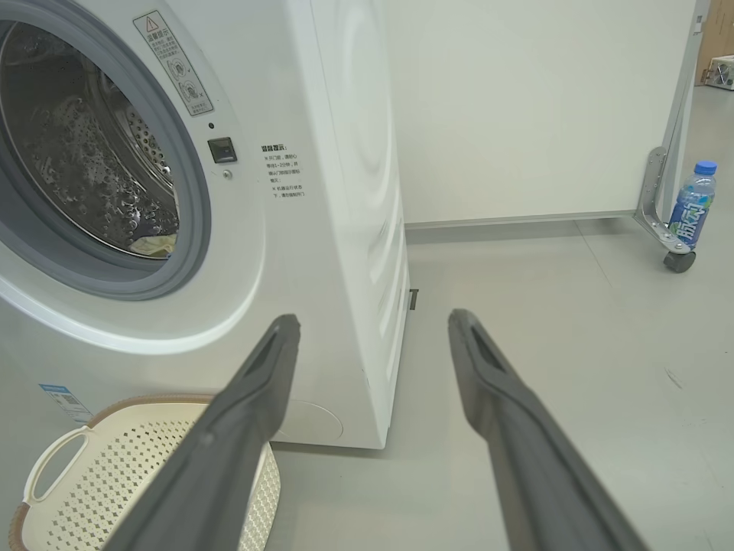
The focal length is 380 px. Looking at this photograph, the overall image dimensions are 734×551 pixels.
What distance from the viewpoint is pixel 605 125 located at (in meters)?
0.835

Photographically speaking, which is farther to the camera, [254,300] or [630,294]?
[630,294]

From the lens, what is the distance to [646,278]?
809 millimetres

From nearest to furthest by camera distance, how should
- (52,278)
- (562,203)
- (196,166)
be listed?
1. (196,166)
2. (52,278)
3. (562,203)

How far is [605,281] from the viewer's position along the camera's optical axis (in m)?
0.825

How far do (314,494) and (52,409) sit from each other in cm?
60.9

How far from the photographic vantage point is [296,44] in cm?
26.4

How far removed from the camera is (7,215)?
44.4cm

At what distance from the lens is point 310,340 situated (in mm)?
433

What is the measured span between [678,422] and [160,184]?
2.956 ft

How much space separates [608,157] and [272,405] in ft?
3.388

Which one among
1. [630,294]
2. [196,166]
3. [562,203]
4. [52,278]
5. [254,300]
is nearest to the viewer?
[196,166]

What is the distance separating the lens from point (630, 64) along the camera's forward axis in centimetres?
76.3

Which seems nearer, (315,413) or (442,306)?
(315,413)

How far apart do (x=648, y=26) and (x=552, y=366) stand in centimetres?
70.4

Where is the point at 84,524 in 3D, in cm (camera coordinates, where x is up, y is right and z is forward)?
(-33.2, -37.7, 49.5)

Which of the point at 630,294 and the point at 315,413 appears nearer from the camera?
the point at 315,413

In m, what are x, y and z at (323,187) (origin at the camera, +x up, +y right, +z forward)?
(0.075, -0.037, 0.322)

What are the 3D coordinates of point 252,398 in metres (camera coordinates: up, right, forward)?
(-0.026, -0.024, 0.079)

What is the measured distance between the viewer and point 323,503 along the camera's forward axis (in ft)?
1.706

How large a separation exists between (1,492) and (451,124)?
111.0 cm

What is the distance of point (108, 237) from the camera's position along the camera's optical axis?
539 millimetres

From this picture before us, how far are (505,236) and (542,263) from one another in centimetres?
15.4
